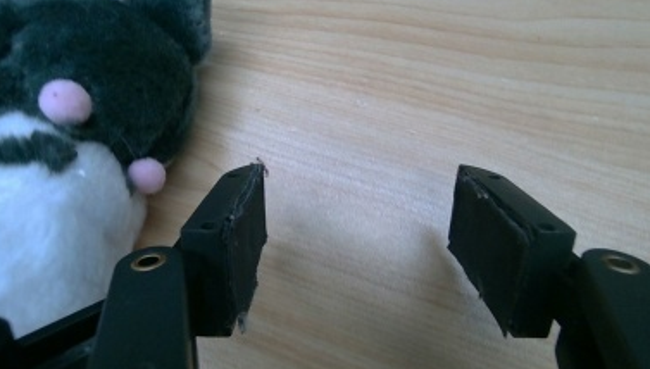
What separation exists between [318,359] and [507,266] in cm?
5.6

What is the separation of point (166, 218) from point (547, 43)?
0.512 ft

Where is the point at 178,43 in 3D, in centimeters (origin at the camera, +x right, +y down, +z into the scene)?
(-4.6, -4.4, 11.8)

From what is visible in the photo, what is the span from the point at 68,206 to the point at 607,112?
165mm

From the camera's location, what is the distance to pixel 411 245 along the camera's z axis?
113 millimetres

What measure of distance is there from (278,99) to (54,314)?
0.311ft

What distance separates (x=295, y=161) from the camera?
12.7 centimetres

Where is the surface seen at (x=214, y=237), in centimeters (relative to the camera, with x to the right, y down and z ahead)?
(-1.9, 0.9, 6.6)

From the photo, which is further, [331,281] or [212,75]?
[212,75]

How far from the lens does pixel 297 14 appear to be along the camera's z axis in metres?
0.159

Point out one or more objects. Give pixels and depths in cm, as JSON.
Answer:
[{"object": "plush toy", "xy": [57, 145], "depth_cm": 8.1}]

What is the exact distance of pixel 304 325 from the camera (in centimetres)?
10.4

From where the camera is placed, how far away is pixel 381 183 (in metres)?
0.122

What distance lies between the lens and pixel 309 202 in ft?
0.395

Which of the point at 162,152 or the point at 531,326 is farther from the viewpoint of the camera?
the point at 162,152

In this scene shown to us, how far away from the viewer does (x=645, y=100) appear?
0.433ft

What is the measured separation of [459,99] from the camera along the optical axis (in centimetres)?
13.6

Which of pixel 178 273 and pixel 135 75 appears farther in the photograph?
pixel 135 75
